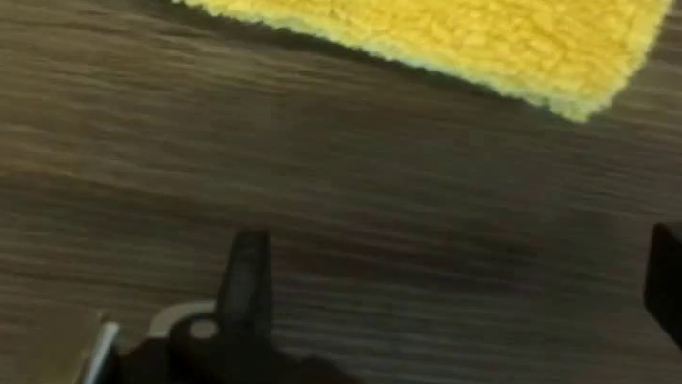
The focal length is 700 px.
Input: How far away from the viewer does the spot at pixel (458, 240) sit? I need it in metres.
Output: About 0.18 metres from the camera.
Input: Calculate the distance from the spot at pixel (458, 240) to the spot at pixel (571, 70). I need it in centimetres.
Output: Best guess: 5 centimetres.
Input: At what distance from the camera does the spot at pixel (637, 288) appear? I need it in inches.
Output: Around 7 inches.
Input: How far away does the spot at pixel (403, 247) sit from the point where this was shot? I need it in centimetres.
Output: 18 centimetres.
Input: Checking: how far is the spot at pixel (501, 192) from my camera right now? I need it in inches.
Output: I'd estimate 7 inches.
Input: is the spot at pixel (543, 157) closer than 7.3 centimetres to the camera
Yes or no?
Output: No.
